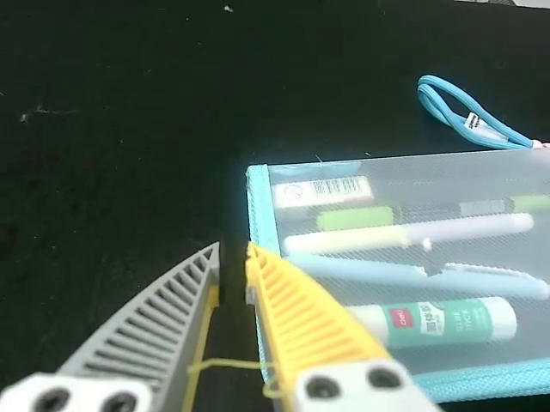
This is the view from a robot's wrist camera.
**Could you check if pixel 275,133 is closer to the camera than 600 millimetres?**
yes

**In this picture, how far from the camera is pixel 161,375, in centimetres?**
approximately 8.0 centimetres

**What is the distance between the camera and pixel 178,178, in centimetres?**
approximately 25.5 centimetres

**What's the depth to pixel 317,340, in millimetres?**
approximately 91 millimetres

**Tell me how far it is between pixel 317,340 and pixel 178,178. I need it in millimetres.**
approximately 186 millimetres

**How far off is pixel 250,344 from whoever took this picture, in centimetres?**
approximately 19.6 centimetres

